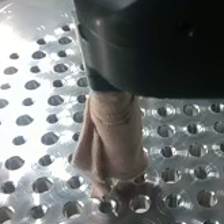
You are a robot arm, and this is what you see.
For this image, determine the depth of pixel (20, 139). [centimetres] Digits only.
21.2
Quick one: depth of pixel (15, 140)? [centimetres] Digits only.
21.2
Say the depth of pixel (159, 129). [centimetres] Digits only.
20.5
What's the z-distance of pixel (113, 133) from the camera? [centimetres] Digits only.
13.7
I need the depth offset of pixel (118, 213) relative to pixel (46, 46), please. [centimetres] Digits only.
-9.7
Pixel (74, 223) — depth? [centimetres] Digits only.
17.1
